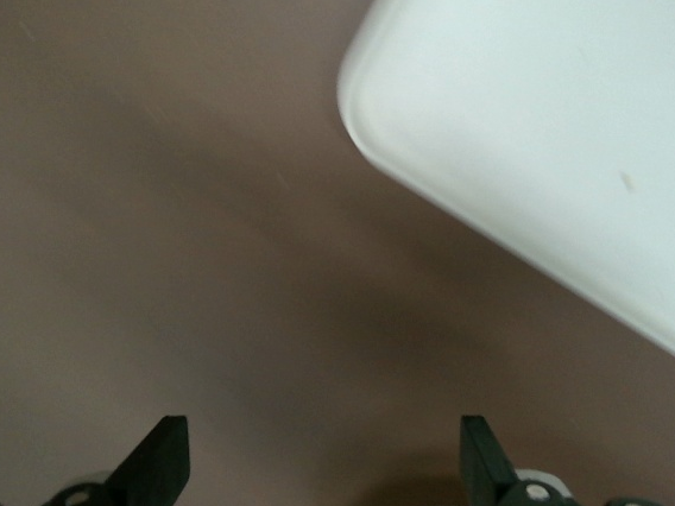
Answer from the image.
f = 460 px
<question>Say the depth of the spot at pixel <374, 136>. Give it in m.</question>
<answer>0.228 meters.</answer>
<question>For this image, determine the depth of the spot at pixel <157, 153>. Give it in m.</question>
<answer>0.256 meters.</answer>
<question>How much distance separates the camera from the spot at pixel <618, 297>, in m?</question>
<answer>0.235 meters.</answer>
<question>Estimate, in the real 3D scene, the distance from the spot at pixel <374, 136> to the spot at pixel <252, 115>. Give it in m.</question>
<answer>0.065 meters.</answer>
